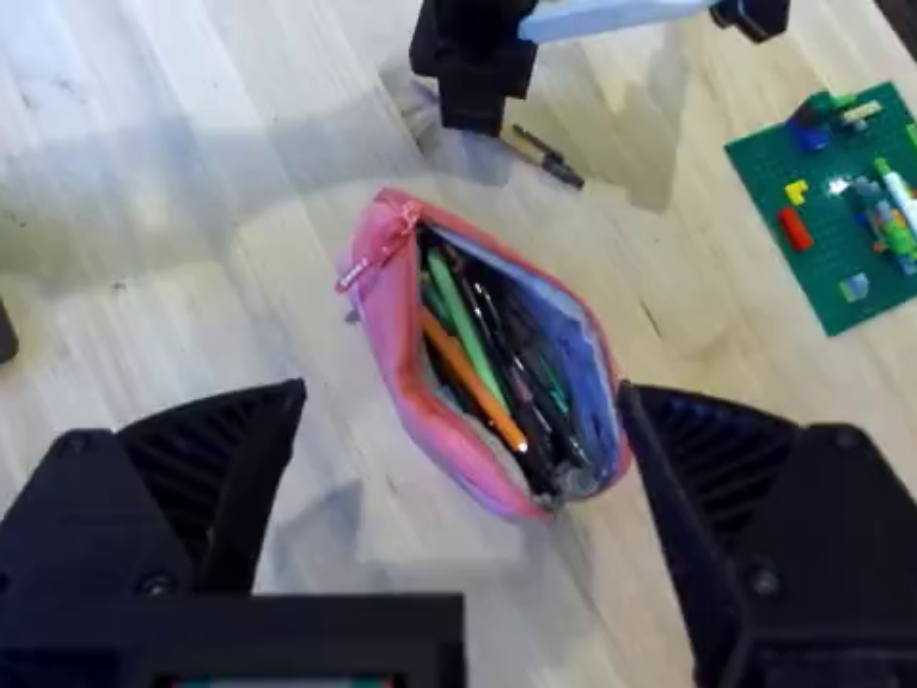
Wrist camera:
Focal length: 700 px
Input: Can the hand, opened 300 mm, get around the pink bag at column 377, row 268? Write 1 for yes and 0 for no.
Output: 1
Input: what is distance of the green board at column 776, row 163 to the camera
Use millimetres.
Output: 526 mm
